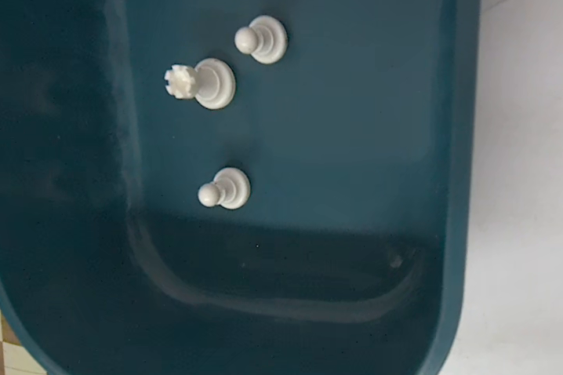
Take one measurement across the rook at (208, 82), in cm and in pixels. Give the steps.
Physical size ≈ 2.7 cm
Edges: (170, 69), (234, 91)
Size in pixels = sqrt((234 - 170)^2 + (91 - 69)^2) = 68 px
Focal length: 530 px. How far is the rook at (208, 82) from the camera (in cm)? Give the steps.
Distance = focal length * physical size / size in pixels = 530 * 2.7 / 68 = 21.0 cm
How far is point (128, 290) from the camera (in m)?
0.227
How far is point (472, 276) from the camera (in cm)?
20.6
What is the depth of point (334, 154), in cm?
20.7
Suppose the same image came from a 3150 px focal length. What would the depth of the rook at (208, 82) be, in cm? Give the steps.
Distance = focal length * physical size / size in pixels = 3150 * 2.7 / 68 = 125.1 cm
